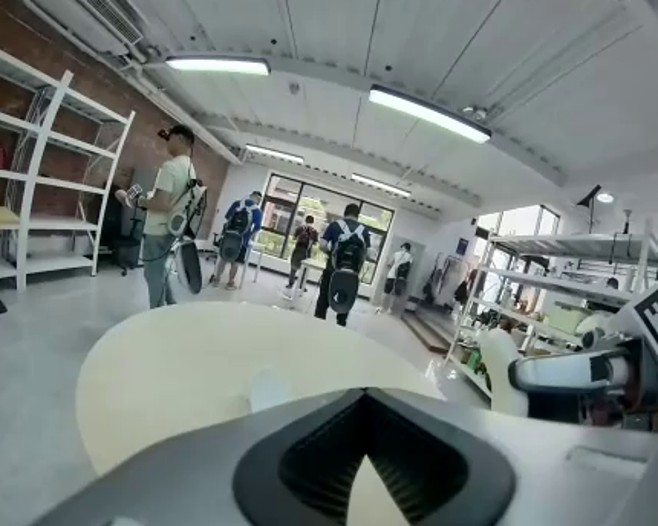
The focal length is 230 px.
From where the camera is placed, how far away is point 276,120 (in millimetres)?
3476

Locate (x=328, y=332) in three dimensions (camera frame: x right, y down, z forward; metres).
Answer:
(-0.006, 0.292, 0.946)

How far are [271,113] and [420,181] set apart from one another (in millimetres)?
2714

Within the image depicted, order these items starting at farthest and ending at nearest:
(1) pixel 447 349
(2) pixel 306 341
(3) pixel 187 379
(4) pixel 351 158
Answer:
1. (4) pixel 351 158
2. (1) pixel 447 349
3. (2) pixel 306 341
4. (3) pixel 187 379

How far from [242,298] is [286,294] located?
0.946m

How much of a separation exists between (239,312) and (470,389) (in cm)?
269.9

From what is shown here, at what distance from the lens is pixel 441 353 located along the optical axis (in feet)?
10.154

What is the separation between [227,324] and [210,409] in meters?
0.400

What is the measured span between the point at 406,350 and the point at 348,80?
331.8 cm

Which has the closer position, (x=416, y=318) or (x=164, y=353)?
(x=164, y=353)

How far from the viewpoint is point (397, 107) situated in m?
1.822

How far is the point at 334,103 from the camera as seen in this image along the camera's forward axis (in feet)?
8.571

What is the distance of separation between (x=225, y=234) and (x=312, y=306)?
1.748 m

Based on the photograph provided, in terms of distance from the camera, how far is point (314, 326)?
968 millimetres

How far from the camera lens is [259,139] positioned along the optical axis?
431.3cm

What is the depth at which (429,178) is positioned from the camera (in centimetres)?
380.1

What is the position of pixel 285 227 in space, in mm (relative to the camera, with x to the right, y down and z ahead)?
(-903, -745, 4778)

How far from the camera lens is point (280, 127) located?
12.220 ft

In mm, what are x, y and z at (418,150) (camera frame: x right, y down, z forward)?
(1263, -1662, 3050)

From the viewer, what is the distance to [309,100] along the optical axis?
268.3cm

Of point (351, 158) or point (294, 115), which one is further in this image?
point (351, 158)

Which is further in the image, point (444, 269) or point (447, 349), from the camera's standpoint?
point (444, 269)

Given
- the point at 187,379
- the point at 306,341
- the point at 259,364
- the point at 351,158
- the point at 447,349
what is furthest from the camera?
the point at 351,158
